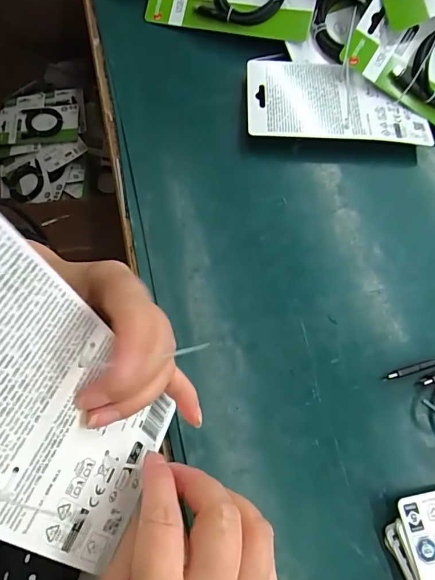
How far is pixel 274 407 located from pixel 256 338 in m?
0.057

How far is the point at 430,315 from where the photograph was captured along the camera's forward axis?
365mm

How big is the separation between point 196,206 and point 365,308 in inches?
6.82

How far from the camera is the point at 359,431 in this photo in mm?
326

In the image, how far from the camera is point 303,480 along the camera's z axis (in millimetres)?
313

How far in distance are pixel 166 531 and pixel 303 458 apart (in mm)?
157

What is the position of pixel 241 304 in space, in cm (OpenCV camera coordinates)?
(2.0, 1.3, 35.9)

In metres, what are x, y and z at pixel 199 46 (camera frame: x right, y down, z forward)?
(-0.020, -0.267, 0.474)

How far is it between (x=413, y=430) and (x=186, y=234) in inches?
9.49

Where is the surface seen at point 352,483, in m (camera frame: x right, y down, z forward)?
(0.099, 0.142, 0.314)

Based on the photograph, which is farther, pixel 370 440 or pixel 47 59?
pixel 47 59

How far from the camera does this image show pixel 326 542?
0.981ft

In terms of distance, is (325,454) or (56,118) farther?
(56,118)

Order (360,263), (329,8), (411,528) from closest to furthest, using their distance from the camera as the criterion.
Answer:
(411,528)
(360,263)
(329,8)

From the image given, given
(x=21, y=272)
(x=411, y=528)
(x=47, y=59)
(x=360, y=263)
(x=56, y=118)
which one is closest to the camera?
(x=21, y=272)

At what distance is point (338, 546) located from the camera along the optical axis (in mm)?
298

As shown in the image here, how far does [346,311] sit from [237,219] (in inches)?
4.93

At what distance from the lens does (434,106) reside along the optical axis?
435 mm

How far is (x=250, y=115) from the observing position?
0.417m

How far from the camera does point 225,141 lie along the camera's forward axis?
42.2 cm

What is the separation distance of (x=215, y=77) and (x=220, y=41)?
0.048 metres

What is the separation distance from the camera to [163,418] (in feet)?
0.853

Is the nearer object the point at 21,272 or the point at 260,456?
the point at 21,272
